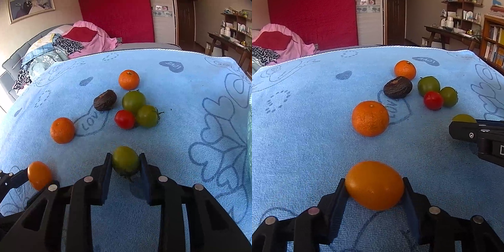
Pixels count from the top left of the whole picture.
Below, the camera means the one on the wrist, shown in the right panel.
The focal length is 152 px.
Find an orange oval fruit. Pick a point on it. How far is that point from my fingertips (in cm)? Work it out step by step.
Where the fingertips would meet: pixel (373, 182), depth ≈ 13.1 cm
Orange oval fruit: pixel (374, 184), depth ≈ 9.8 cm
Ahead = object depth − fingertip depth = 9.8 − 13.1 = -3.3 cm
Right of the fingertips ≈ 0.1 cm
Down from the fingertips ≈ -0.7 cm
Straight-line distance = √(ahead² + right² + down²) = √((-3.3)² + 0.1² + (-0.7)²) = 3.4 cm
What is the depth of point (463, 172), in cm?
13.4
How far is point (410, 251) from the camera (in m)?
0.091
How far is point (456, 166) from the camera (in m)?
0.138
